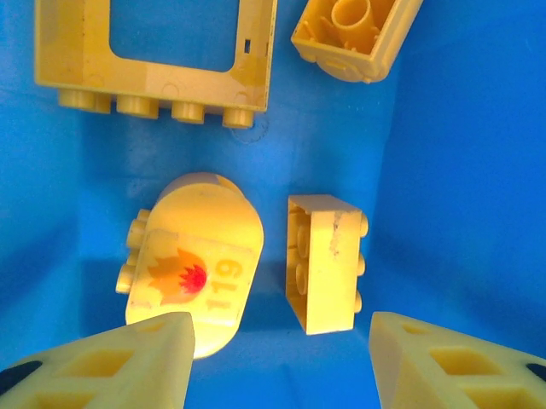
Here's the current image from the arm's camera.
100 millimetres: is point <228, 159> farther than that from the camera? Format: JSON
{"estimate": true}
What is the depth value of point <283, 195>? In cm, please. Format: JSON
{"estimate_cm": 14.6}
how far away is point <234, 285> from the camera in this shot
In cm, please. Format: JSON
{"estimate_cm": 11.3}
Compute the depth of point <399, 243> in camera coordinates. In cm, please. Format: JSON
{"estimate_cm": 14.0}
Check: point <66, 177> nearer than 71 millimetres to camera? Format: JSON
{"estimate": false}
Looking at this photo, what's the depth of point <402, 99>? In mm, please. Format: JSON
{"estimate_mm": 143}
